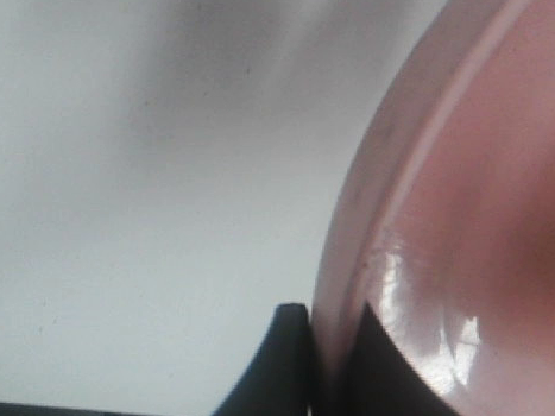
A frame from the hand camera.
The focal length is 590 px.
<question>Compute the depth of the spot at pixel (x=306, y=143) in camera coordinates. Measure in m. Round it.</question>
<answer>Around 0.22 m.</answer>
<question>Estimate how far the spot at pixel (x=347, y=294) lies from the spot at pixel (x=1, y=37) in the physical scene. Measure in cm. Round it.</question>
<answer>Estimated: 13 cm.</answer>
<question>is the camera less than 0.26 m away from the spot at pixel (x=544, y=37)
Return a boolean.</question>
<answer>true</answer>
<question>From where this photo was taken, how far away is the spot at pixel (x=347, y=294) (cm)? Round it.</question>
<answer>The camera is 10 cm from the spot at pixel (x=347, y=294).</answer>
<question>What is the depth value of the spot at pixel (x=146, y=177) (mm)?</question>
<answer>200 mm or so.</answer>
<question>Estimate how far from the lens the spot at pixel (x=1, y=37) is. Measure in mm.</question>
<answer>Estimated at 169 mm.</answer>
